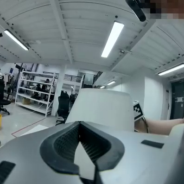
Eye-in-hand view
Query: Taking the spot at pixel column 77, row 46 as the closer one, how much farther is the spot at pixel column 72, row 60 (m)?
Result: 0.86 metres
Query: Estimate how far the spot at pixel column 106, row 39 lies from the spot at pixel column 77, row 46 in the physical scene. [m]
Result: 1.07 metres
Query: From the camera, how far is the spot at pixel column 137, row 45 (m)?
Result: 1.64 metres
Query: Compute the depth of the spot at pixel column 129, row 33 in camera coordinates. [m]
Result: 1.46 metres
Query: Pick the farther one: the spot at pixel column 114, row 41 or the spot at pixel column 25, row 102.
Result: The spot at pixel column 25, row 102
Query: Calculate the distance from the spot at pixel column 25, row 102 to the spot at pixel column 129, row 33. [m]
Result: 4.92 metres
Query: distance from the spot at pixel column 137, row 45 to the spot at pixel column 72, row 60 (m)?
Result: 2.73 metres
